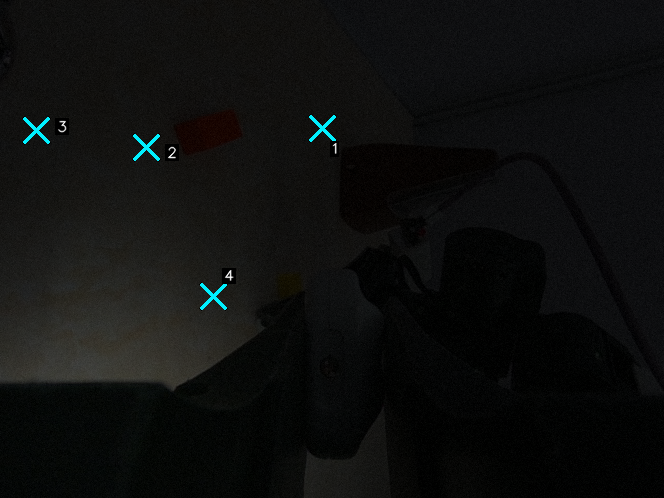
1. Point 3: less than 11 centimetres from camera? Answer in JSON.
{"value": false}
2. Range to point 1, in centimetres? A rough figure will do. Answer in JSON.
{"value_cm": 58}
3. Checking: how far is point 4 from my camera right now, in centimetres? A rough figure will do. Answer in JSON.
{"value_cm": 38}
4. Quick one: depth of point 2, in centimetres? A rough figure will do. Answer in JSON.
{"value_cm": 34}
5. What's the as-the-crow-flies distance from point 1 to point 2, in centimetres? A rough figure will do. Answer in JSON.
{"value_cm": 28}
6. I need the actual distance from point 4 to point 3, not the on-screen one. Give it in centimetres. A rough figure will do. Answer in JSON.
{"value_cm": 17}
